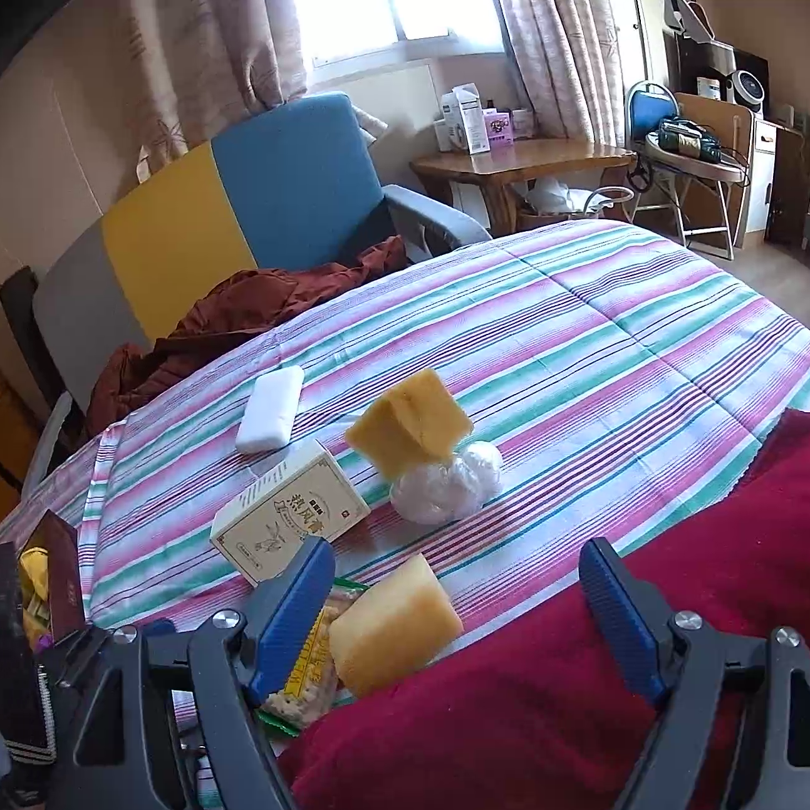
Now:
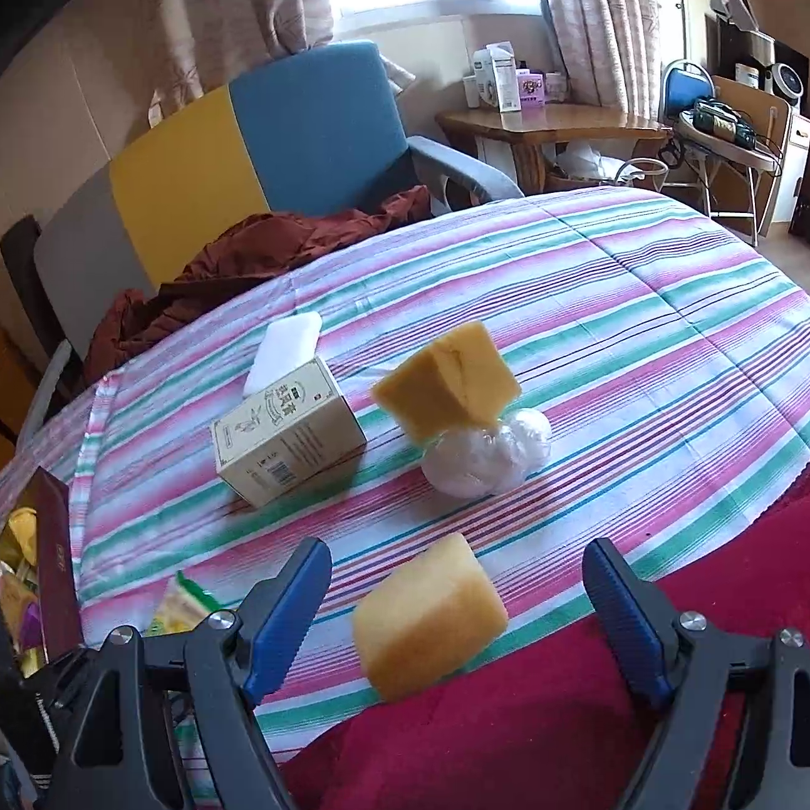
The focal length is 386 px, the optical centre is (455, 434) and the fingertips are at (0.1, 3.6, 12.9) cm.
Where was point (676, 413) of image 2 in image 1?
[629, 433]
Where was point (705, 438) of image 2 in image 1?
[658, 453]
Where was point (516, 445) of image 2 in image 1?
[469, 474]
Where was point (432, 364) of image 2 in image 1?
[390, 410]
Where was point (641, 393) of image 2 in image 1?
[594, 418]
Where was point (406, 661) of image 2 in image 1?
[373, 664]
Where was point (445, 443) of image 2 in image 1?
[407, 478]
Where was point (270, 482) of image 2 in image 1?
[261, 522]
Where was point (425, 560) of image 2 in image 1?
[387, 577]
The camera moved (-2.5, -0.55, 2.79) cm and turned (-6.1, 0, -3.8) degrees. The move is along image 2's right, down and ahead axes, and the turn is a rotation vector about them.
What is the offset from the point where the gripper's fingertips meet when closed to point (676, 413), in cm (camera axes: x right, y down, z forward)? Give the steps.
Same point in image 1: (629, 433)
Lens distortion: too large to triangulate
Estimated depth ≈ 24.0 cm
Right of the camera ≈ 15.7 cm
Down from the camera ≈ -1.5 cm
From the fingertips = (right, down, depth) − fingertips = (15.7, -1.5, 24.0) − (0.1, 3.6, 12.9) = (15.6, -5.1, 11.1) cm
Between the fingers? no
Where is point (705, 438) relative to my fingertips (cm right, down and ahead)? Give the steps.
Same point in image 1: (658, 453)
Lens distortion: too large to triangulate
Estimated depth ≈ 22.5 cm
Right of the camera ≈ 17.2 cm
Down from the camera ≈ 0.2 cm
From the fingertips = (right, down, depth) − fingertips = (17.2, 0.2, 22.5) − (0.1, 3.6, 12.9) = (17.1, -3.4, 9.6) cm
Between the fingers? no
